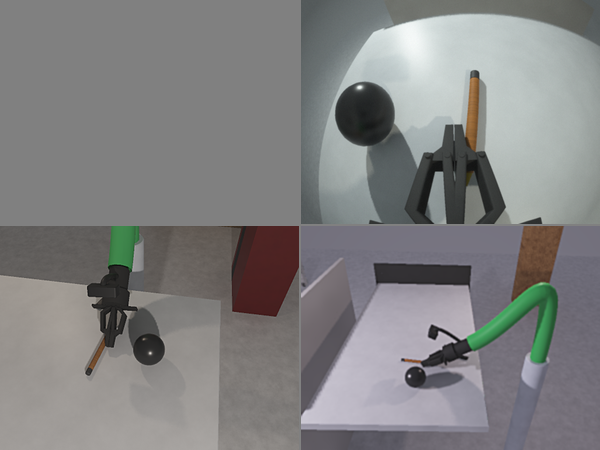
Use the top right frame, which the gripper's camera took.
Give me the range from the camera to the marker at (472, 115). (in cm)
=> Roughly 13.0 centimeters from the viewpoint.
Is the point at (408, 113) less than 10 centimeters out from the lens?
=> No.
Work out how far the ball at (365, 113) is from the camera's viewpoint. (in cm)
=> 9.1 centimeters or so.
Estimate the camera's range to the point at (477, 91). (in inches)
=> It's 5.7 inches away.
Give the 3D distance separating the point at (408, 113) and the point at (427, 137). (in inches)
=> Close to 1.6 inches.
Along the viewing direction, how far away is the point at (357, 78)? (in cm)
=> Its depth is about 20.4 centimeters.
